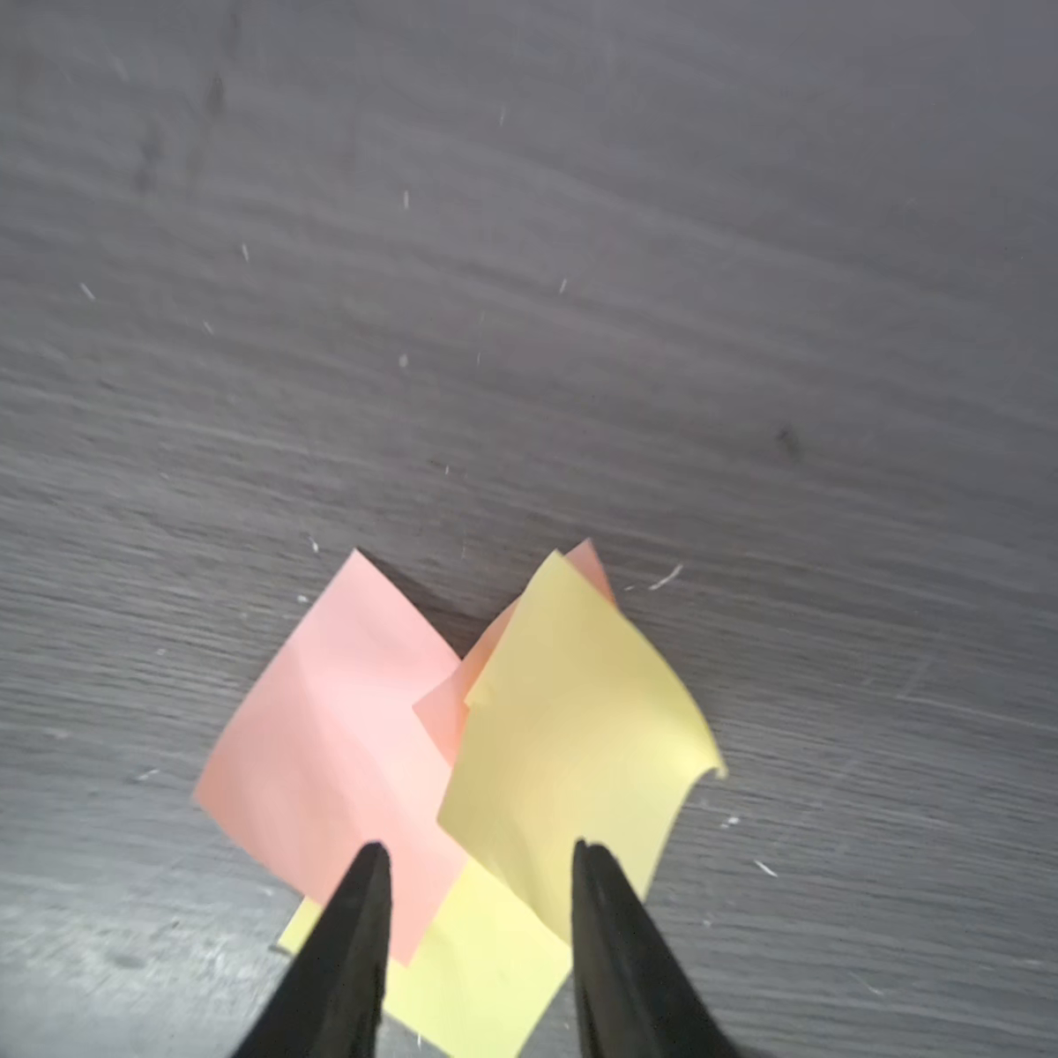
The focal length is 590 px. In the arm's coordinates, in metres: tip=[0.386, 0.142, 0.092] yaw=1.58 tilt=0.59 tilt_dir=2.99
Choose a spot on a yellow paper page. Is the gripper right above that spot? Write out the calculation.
Yellow paper page: pixel (586, 743)
Where the gripper would land: (473, 781)
Error right in the picture ≈ 0.029 m
Error up in the picture ≈ 0.008 m
Picture right, in the arm's axes = (cos(yaw), sin(yaw)) = (cos(1.58), sin(1.58)) = (-0.009, 1.000)
Picture up, in the arm's axes = (-sin(yaw), cos(yaw)) = (-1.000, -0.009)
Move = error right * picture right + error up * picture up = 0.029 * (-0.009, 1.000) + 0.008 * (-1.000, -0.009) = (-0.008, 0.029) m
Goal = tip + move = (0.386, 0.142) + (-0.008, 0.029) = (0.378, 0.171) m
Distance to move = sqrt((-0.008)^2 + 0.029^2) = 0.030 m
Lined up (within 0.02 m)? 0.030 >= 0.02, so no
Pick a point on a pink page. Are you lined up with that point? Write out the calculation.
Pink page: pixel (327, 769)
Where the gripper would land: (473, 781)
Error right in the picture ≈ -0.038 m
Error up in the picture ≈ 0.000 m
Picture right, in the arm's axes = (cos(yaw), sin(yaw)) = (cos(1.58), sin(1.58)) = (-0.009, 1.000)
Picture up, in the arm's axes = (-sin(yaw), cos(yaw)) = (-1.000, -0.009)
Move = error right * picture right + error up * picture up = -0.038 * (-0.009, 1.000) + 0.000 * (-1.000, -0.009) = (0.000, -0.038) m
Goal = tip + move = (0.386, 0.142) + (0.000, -0.038) = (0.386, 0.104) m
Distance to move = sqrt(0.000^2 + (-0.038)^2) = 0.038 m
Lined up (within 0.02 m)? 0.038 >= 0.02, so no
